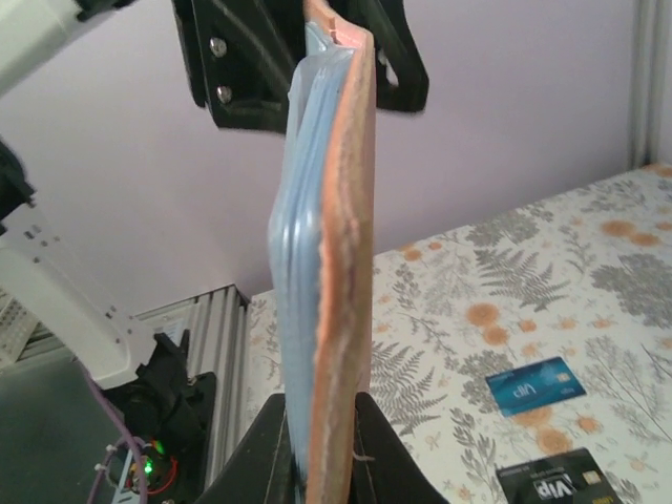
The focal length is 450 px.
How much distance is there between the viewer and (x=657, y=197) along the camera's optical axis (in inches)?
26.21

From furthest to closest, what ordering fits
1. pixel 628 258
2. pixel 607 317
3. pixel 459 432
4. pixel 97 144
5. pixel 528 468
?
pixel 97 144
pixel 628 258
pixel 607 317
pixel 459 432
pixel 528 468

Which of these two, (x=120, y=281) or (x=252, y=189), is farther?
(x=120, y=281)

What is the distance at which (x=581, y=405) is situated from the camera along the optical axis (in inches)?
17.81

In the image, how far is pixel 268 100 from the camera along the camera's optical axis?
193 millimetres

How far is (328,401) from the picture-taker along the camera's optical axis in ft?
0.20

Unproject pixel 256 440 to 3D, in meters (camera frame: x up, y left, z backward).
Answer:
(-0.030, 0.013, -0.071)

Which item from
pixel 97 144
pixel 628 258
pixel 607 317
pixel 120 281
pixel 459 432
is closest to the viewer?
pixel 459 432

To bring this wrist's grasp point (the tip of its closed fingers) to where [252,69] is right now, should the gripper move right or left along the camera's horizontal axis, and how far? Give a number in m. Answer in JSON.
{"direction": "left", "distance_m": 0.034}

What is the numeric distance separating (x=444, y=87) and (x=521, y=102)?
0.412 ft

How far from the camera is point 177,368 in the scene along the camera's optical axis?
0.50m

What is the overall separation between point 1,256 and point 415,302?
1.587ft

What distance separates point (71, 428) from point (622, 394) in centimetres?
69.9

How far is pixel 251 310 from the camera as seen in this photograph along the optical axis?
0.75 metres

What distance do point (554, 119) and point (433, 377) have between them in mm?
464

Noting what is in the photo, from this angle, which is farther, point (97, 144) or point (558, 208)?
point (558, 208)

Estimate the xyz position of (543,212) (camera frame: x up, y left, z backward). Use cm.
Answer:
(6.2, -32.5, -72.0)

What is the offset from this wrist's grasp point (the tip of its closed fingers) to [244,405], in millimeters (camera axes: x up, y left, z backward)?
(-167, 119, -489)

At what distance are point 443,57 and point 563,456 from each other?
1.723 feet

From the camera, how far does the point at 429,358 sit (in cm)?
55.5

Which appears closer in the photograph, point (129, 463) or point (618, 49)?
point (129, 463)

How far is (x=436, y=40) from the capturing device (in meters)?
0.64

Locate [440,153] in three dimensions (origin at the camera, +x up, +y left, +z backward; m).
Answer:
(0.157, -0.166, -0.729)

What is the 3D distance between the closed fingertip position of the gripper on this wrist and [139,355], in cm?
41.9

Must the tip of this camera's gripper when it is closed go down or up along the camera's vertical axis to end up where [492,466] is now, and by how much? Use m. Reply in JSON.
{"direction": "down", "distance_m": 0.169}

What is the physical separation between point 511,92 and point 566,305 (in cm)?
33.3

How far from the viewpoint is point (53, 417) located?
664mm
